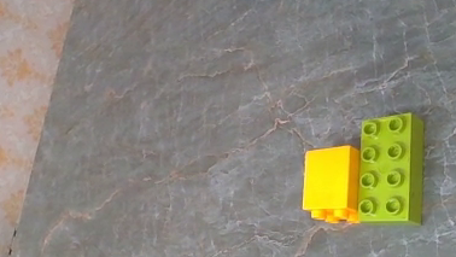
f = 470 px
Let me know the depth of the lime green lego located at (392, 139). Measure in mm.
Somewhere near 277 mm.
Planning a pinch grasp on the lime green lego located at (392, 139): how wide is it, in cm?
I'd estimate 3.5 cm.
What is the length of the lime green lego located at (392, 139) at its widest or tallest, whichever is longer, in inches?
It's about 2.5 in long.
